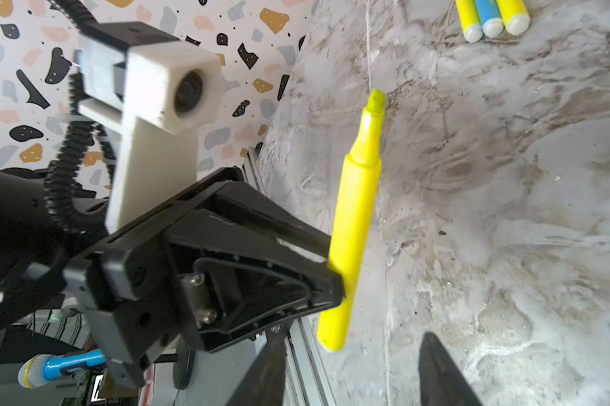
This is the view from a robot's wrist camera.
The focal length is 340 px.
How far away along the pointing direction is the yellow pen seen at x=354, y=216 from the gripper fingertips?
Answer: 0.050 m.
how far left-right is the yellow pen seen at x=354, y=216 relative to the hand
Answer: Right 0.003 m.
